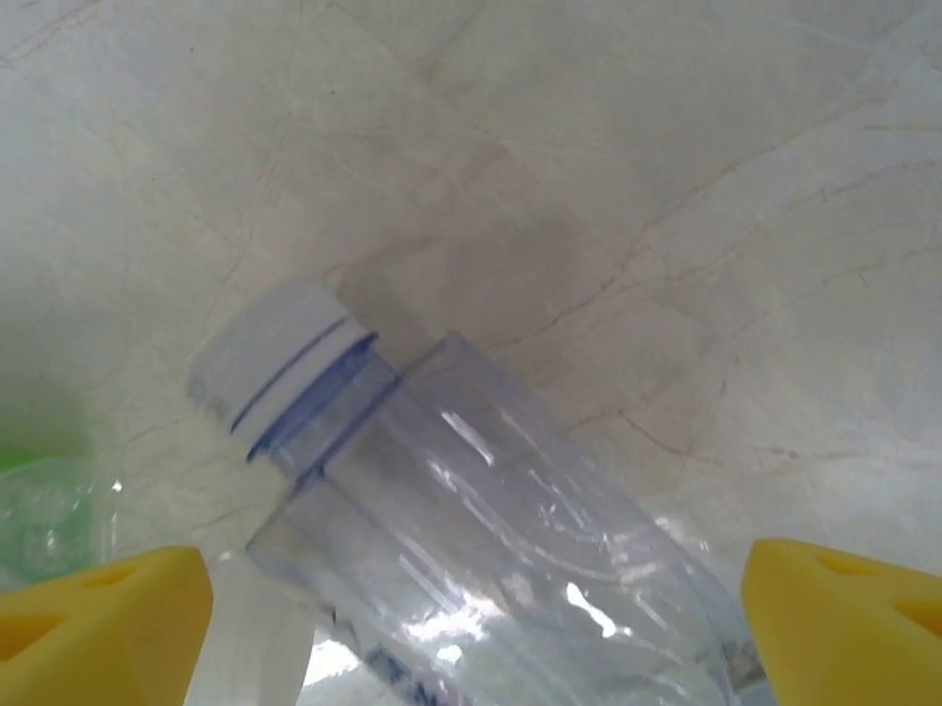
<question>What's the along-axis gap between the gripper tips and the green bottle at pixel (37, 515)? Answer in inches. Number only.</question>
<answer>2</answer>
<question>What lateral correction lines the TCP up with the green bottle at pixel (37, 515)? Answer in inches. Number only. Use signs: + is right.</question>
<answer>-4</answer>
